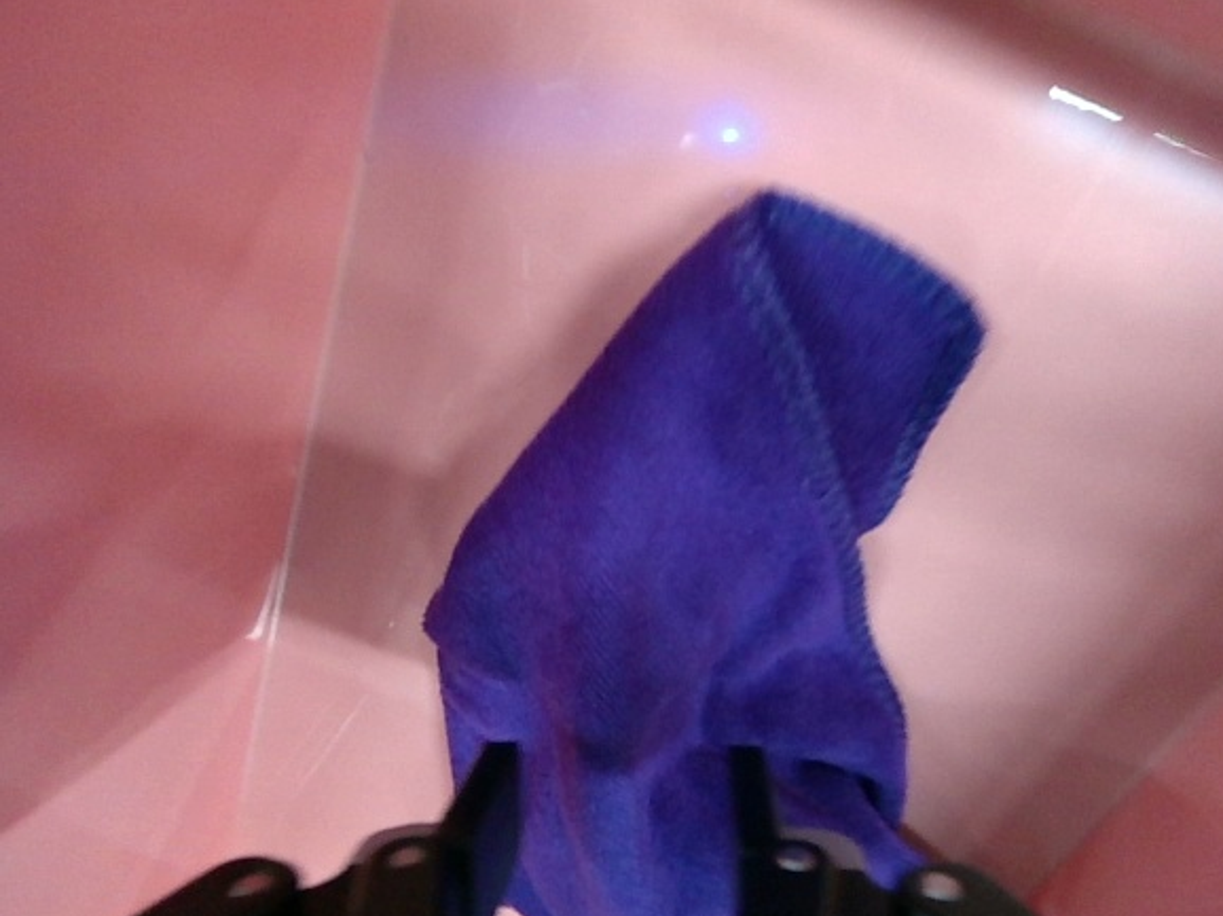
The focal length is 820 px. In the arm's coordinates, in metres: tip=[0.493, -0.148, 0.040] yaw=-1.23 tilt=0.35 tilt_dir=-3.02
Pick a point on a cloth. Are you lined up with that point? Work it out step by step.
Cloth: at (709, 684)
Going straight down, the gripper lands at: (633, 763)
Offset right in the picture ~ 0.016 m
Offset up in the picture ~ 0.009 m
Picture right, in the arm's axes = (cos(yaw), sin(yaw)) = (cos(-1.23), sin(-1.23)) = (0.334, -0.942)
Picture up, in the arm's axes = (-sin(yaw), cos(yaw)) = (0.942, 0.334)
Move = offset right * picture right + offset up * picture up = 0.016 * (0.334, -0.942) + 0.009 * (0.942, 0.334) = (0.014, -0.012) m
Goal = tip + move = (0.493, -0.148) + (0.014, -0.012) = (0.507, -0.160) m
Length of the move = sqrt(0.014**2 + (-0.012)**2) = 0.018 m
Lined up (within 0.02 m)? 0.018 < 0.02, so yes
